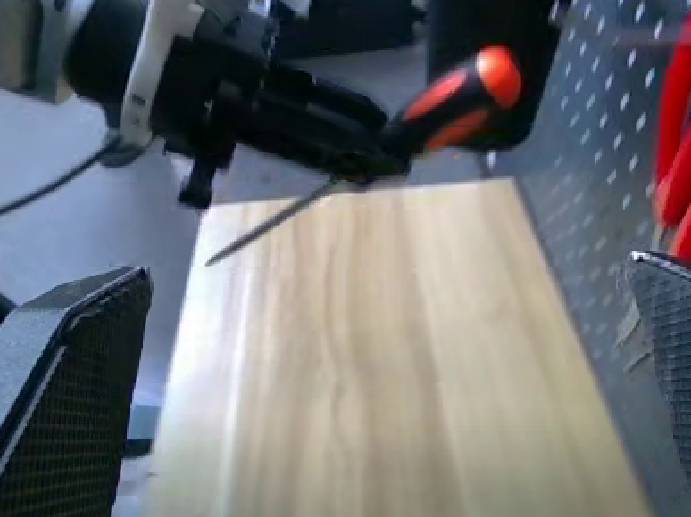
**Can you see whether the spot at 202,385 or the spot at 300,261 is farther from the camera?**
The spot at 300,261

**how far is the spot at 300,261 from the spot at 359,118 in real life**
About 30.3 centimeters

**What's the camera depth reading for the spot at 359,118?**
About 30.0 centimeters

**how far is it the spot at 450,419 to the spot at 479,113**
About 23.3 centimeters

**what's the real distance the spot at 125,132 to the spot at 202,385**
About 25.9 centimeters

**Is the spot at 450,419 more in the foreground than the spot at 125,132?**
No

